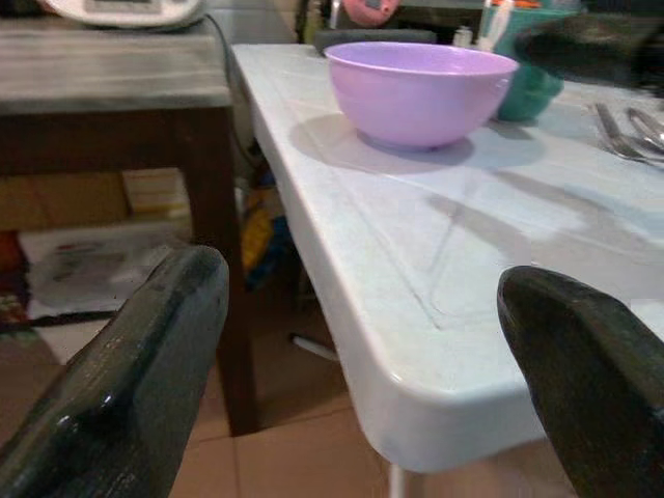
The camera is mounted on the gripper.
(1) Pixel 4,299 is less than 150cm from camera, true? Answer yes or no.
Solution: yes
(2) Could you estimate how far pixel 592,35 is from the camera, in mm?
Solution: Pixel 592,35 sits about 189mm away.
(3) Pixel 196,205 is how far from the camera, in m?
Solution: That's 0.544m.
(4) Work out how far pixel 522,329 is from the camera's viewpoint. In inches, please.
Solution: I'd say 3.5in.
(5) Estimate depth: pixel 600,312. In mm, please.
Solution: That's 71mm.
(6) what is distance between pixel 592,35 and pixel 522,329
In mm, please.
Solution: Approximately 170mm.
